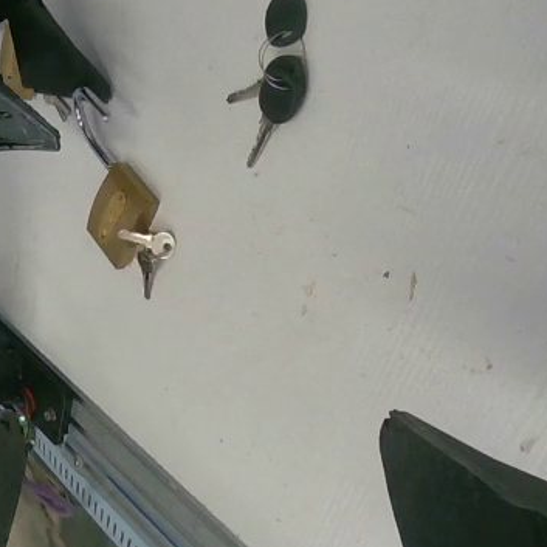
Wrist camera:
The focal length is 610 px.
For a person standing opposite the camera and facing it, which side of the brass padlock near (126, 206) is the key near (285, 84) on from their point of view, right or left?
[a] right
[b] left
b
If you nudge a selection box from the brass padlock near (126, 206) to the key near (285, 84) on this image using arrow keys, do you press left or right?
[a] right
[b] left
a
